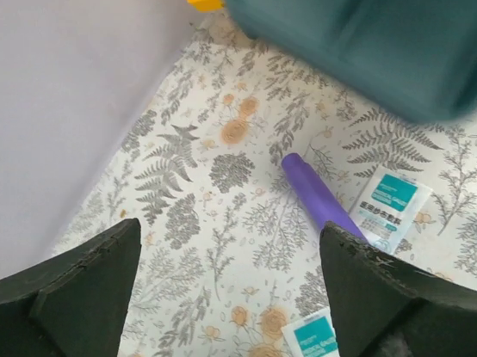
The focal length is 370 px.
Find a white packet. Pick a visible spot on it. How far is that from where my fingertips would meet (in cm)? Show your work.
Where the fingertips would meet: at (227, 228), depth ≈ 14.9 cm
White packet: at (393, 195), depth ≈ 38.3 cm
Forward = object depth − fingertip depth = 38.3 − 14.9 = 23.4 cm
Right of the fingertips ≈ 17.0 cm
Down from the fingertips ≈ -0.5 cm
Total distance = √(forward² + right² + down²) = √(23.4² + 17.0² + (-0.5)²) = 28.9 cm
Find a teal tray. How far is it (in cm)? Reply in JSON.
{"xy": [411, 33], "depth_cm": 21.5}
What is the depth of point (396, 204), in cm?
37.8
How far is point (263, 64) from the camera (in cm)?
53.3
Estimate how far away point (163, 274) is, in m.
0.46
